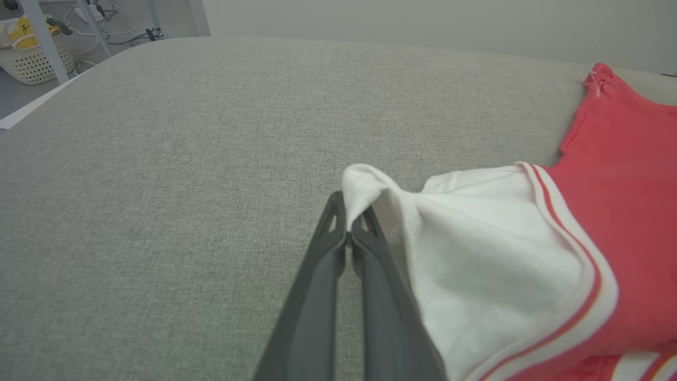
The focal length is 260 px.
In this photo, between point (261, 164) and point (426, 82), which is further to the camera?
point (426, 82)

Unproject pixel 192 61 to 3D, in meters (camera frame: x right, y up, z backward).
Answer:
(-0.175, 0.143, -0.303)

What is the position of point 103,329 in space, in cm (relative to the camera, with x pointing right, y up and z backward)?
(-11.7, -7.4, -12.1)

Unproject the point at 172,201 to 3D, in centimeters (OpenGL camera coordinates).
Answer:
(-10.9, -1.3, -16.7)

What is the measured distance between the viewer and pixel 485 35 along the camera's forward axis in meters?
0.574

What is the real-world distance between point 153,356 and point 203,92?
0.723 ft

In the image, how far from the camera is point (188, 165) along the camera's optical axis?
0.186 metres

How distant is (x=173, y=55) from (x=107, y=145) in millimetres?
180

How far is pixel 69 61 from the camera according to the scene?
99.6cm

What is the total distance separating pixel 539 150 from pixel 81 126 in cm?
39.5

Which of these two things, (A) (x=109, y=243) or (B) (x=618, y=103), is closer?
(A) (x=109, y=243)

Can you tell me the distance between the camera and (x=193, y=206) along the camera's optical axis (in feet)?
0.540

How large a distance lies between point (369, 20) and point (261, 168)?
20.96 inches

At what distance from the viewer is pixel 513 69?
0.324 metres

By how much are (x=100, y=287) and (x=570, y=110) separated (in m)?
0.408

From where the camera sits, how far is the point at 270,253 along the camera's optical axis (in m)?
0.148

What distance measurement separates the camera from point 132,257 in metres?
0.143

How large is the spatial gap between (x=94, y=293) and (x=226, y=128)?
5.41 inches

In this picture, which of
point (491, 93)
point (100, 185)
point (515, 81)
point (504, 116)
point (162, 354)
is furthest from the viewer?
point (515, 81)

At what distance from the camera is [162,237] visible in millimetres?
151

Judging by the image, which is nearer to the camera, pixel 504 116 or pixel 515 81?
pixel 504 116

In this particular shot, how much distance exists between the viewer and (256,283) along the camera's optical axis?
0.452 ft

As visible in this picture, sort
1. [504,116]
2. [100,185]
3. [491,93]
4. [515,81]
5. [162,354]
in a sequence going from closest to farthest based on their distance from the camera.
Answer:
1. [162,354]
2. [100,185]
3. [504,116]
4. [491,93]
5. [515,81]
